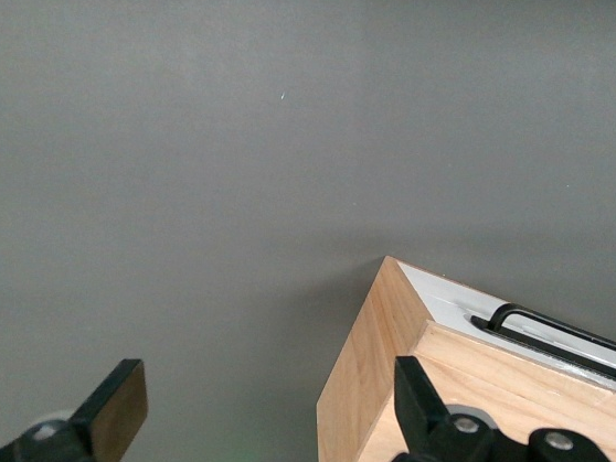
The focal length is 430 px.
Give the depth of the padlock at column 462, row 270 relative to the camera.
No padlock in this image.
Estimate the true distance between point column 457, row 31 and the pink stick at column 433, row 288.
Not visible.
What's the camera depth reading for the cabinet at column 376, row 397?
About 17.0 inches.
